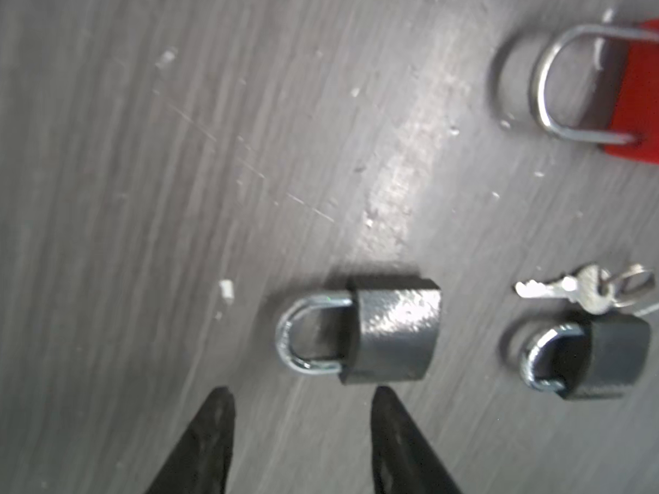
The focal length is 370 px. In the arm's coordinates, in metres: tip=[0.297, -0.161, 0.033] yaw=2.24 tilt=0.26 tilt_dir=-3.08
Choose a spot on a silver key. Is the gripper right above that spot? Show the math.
Silver key: at (568, 285)
Where the gripper would land: (286, 355)
Error right in the image ≈ 0.103 m
Error up in the image ≈ 0.011 m
Image right, in the arm's axes = (cos(yaw), sin(yaw)) = (cos(2.24), sin(2.24)) = (-0.620, 0.784)
Image up, in the arm's axes = (-sin(yaw), cos(yaw)) = (-0.784, -0.620)
Move = error right * image right + error up * image up = 0.103 * (-0.620, 0.784) + 0.011 * (-0.784, -0.620) = (-0.072, 0.074) m
New position = tip + move = (0.297, -0.161) + (-0.072, 0.074) = (0.225, -0.087) m
Length of the move = sqrt((-0.072)^2 + 0.074^2) = 0.103 m
Lined up (within 0.02 m)? 0.103 >= 0.02, so no
